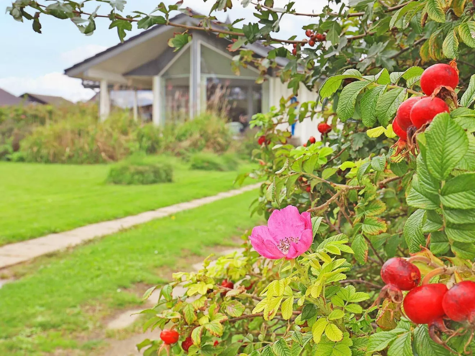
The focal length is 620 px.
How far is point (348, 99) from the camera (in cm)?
40.7
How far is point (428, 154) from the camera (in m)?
0.368
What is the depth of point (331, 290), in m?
0.417
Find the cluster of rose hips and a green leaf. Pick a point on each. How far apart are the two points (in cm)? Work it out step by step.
Cluster of rose hips: at (435, 299), depth ≈ 36.8 cm
Green leaf: at (444, 145), depth ≈ 36.8 cm
Gap across the image ≈ 9.2 cm
Depth gap = 36.8 - 36.8 = 0.0 cm
Distance = sqrt(gap across the image^2 + depth gap^2) = sqrt(9.2^2 + 0.0^2) = 9.2 cm
